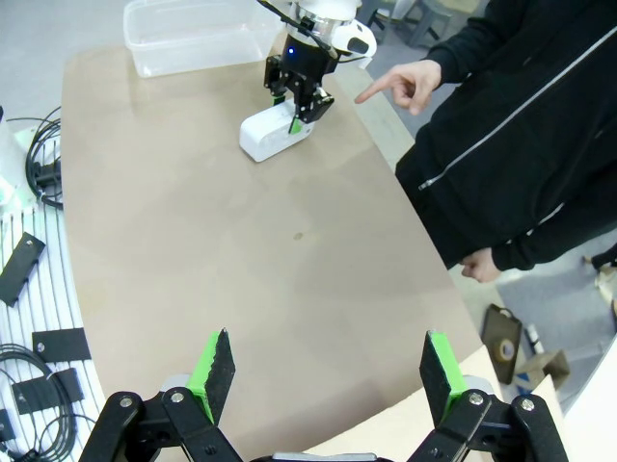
Of the spot at (142, 315) and the spot at (526, 322), the shallower in depth is the spot at (142, 315).
The distance from the camera to the spot at (458, 298) is 59 cm.
From where the picture was taken, the spot at (586, 295) is about 197 cm away.
The straight-line distance between the spot at (526, 322) and the spot at (247, 13) is 199 cm.
Measured point to point, the spot at (458, 298) and the spot at (450, 166) are 26 cm apart.
